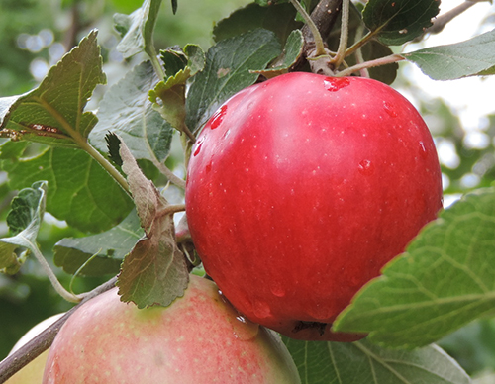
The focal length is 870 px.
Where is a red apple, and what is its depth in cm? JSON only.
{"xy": [308, 195], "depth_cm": 23.6}
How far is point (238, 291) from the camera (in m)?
0.258
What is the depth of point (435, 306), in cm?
20.4
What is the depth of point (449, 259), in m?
0.202
